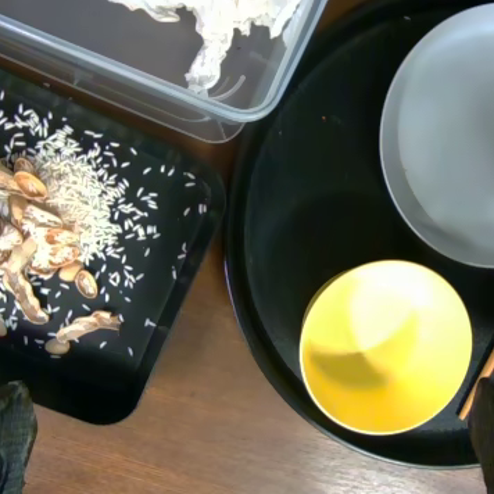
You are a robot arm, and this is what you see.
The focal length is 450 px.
claw tip to the shallow black tray near (x=86, y=383) distance: 26.8 cm
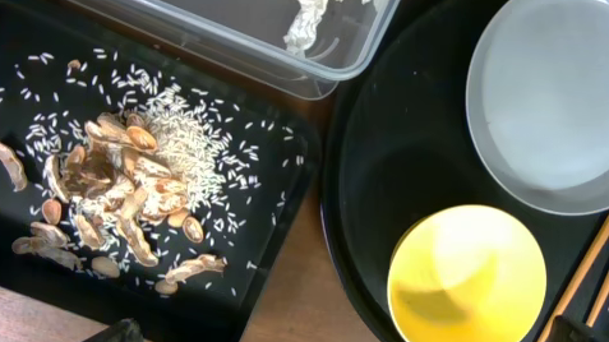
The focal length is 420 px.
claw tip to the shallow black tray near (x=193, y=320) distance: 26.7 cm
